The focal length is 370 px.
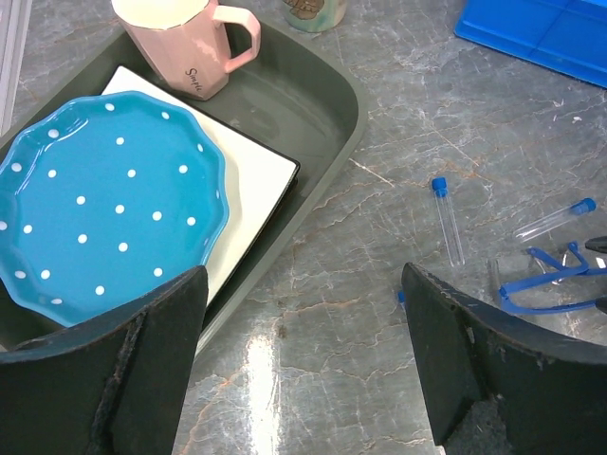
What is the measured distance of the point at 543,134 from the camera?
1.245 ft

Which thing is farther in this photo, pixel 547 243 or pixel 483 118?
pixel 483 118

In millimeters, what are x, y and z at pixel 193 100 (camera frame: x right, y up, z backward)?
(-123, 137, -396)

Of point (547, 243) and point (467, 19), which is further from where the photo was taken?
point (467, 19)

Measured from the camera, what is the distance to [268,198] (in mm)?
326

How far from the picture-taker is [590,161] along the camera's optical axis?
37.0 centimetres

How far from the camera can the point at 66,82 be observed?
1.097 feet

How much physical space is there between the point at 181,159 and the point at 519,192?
0.319 m

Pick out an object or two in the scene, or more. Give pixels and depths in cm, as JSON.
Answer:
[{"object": "tray", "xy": [327, 104], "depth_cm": 37.3}, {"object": "dotted plate", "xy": [104, 209], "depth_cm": 31.0}]

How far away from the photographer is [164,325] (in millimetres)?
104

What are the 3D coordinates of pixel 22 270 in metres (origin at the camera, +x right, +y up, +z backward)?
(-0.229, -0.033, -0.293)

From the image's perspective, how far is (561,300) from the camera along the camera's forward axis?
0.332 m

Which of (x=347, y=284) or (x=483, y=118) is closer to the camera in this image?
(x=347, y=284)

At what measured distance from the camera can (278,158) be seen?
13.00 inches

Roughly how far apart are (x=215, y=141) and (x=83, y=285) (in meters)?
0.166

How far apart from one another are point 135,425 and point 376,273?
275mm

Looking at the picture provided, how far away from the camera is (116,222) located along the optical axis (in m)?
0.308

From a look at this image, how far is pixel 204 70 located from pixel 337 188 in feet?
0.548
